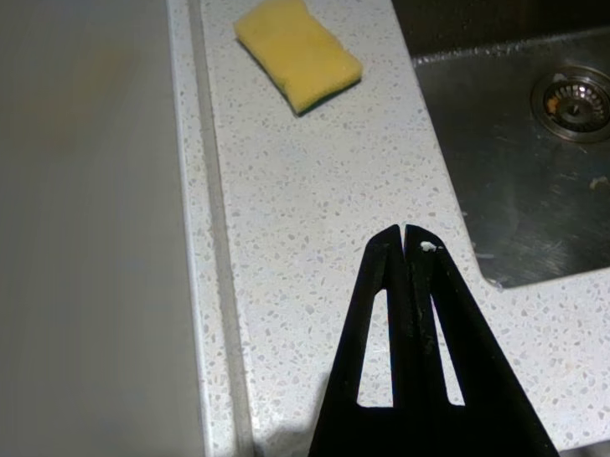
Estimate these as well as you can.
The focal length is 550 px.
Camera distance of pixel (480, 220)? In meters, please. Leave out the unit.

0.602

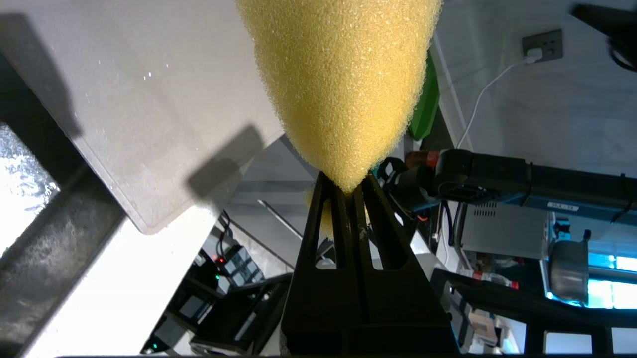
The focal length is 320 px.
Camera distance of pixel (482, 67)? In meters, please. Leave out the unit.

0.991

